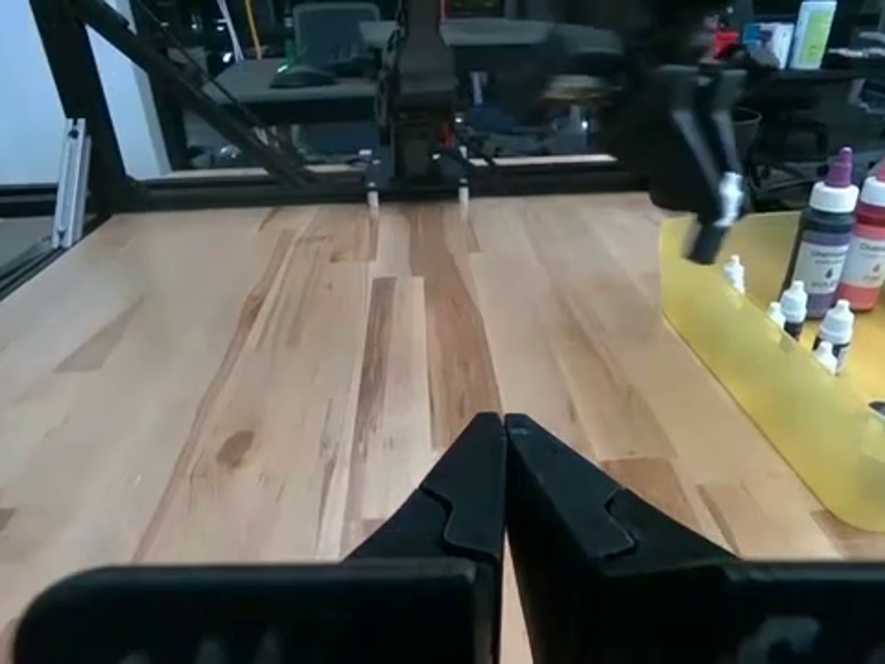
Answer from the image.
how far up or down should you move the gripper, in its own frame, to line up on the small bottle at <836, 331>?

The up/down offset of the small bottle at <836, 331> from the tool axis, in the end effector's frame, is 0.07 metres down.

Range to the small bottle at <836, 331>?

The small bottle at <836, 331> appears at a camera distance of 0.37 metres.

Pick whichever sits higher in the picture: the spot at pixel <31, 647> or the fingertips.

In the picture, the fingertips appear higher than the spot at pixel <31, 647>.

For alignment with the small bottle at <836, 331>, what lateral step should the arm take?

The side-to-side move that centers the gripper on the small bottle at <836, 331> is 0.23 metres right.

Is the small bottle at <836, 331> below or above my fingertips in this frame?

In the frame, the small bottle at <836, 331> is above the fingertips.

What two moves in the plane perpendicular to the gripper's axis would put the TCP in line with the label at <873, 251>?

In the gripper's own frame, pointing the fingers straight at the label at <873, 251> calls for a shift of 0.30 metres right and 0.04 metres down.

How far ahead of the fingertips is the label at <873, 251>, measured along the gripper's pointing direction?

In the pointing direction, the distance still to close between the jaws and the label at <873, 251> is 0.33 metres.

